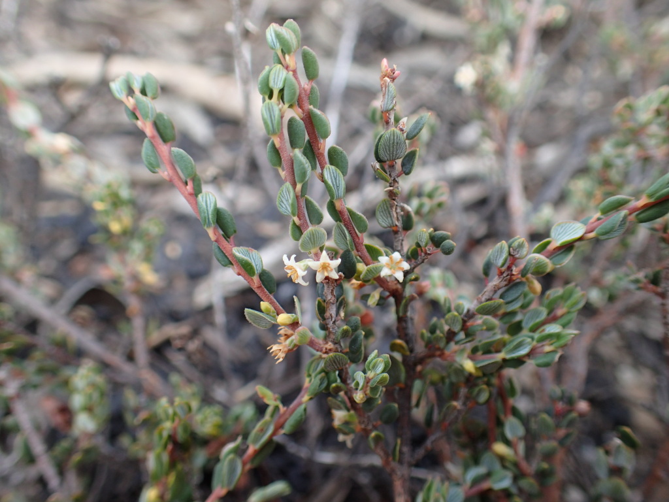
### How far does the camera sit from the pale dry stick @ (32, 438)? Answer in millimetres. Leave out the unit.
156

